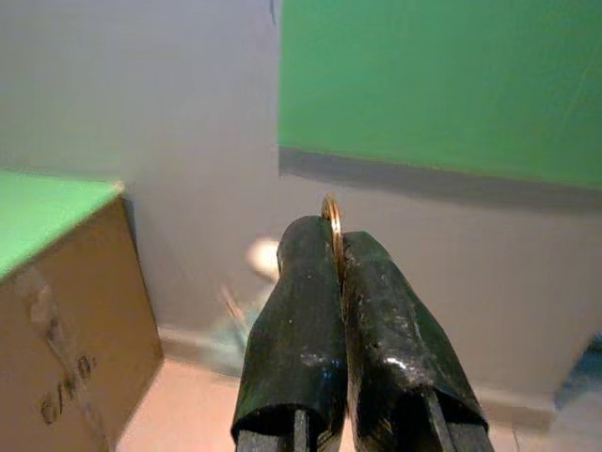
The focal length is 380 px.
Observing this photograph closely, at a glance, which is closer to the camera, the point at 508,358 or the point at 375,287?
the point at 375,287

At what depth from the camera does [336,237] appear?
89 mm

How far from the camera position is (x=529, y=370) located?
0.820 m

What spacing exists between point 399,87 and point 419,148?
9.9cm

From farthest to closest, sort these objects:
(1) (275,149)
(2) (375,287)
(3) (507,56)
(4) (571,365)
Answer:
(4) (571,365) > (1) (275,149) > (3) (507,56) > (2) (375,287)

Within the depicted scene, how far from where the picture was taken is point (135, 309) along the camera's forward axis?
819mm

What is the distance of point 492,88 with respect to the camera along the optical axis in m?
0.512

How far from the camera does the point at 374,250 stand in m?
0.082

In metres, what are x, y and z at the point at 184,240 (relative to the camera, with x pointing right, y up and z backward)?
(-0.242, -0.040, -0.785)

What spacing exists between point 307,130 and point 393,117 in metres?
0.133

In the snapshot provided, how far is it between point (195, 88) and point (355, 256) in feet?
1.928

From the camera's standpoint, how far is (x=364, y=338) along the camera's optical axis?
6.0cm

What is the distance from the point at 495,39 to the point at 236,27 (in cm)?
34.8

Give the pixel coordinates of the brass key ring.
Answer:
[331, 211]

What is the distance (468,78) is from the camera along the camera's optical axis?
0.510 meters

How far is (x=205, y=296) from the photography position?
0.854 meters

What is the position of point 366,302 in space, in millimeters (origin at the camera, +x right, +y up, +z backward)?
(11, -14, -65)

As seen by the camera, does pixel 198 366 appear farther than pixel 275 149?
Yes
